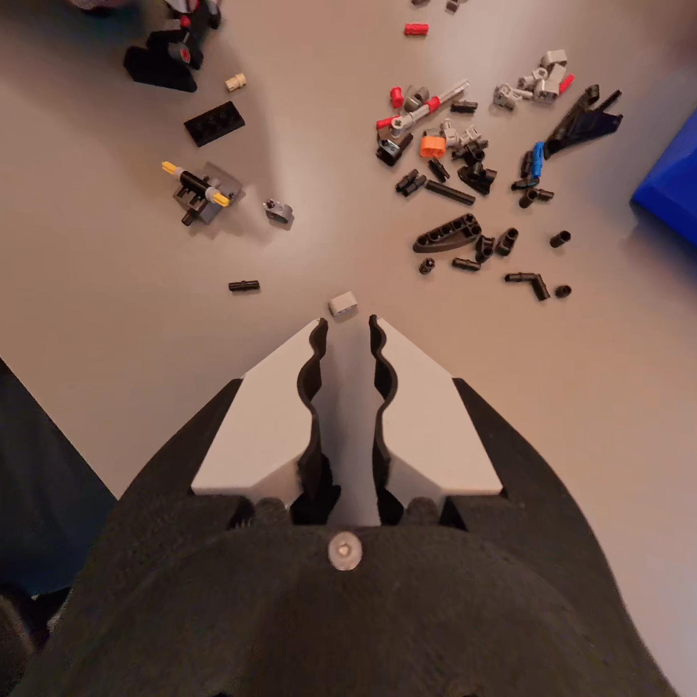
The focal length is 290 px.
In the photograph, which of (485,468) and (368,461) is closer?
(485,468)

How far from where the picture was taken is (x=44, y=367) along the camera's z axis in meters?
0.155

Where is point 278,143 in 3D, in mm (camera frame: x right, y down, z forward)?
(-43, -126, 180)

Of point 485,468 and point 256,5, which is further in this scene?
point 256,5

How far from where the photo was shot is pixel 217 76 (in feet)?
0.601

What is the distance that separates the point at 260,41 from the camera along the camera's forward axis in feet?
0.617

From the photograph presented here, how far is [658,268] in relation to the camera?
18.4 centimetres

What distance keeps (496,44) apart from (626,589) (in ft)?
1.121

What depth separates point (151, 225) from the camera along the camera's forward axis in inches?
6.65

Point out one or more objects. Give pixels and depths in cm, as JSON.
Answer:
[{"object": "black pin", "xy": [244, 285], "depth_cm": 16.2}, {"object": "black plate", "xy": [215, 121], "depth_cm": 17.7}, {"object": "blue bin", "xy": [670, 180], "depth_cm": 15.3}]

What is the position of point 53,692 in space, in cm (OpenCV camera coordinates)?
(-3.9, 4.5, 3.8)

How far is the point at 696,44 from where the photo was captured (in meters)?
0.208

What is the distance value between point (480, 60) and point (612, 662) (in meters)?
0.288

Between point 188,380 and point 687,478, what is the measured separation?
28.7 centimetres

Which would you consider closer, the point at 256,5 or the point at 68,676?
the point at 68,676

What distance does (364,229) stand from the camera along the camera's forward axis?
177 millimetres

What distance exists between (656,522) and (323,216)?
0.845ft

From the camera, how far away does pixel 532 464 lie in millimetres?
68
